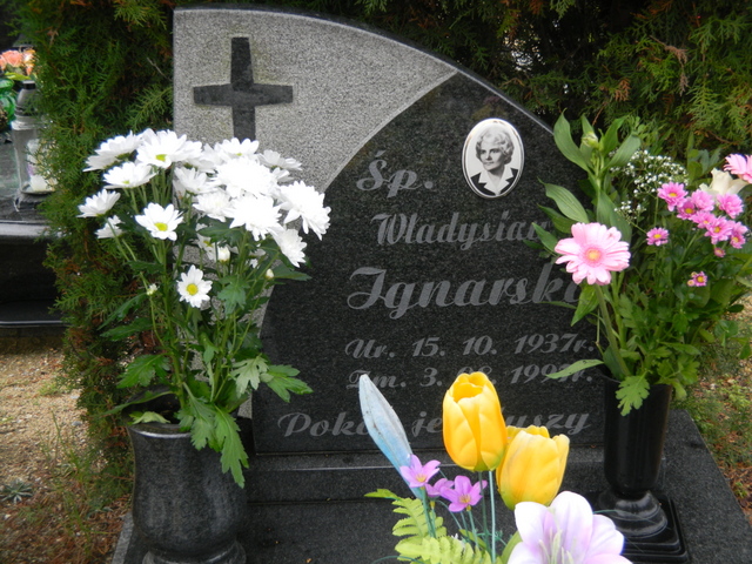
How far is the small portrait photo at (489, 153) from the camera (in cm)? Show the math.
Edge pixels: (491, 118), (491, 198)
Physical size ≈ 11.7 cm
Size in the image = 198 - 118 = 80 px
Focal length ≈ 1190 px
Depth = focal length × physical size / size in the image = 1190 × 11.7 / 80 = 174.0 cm
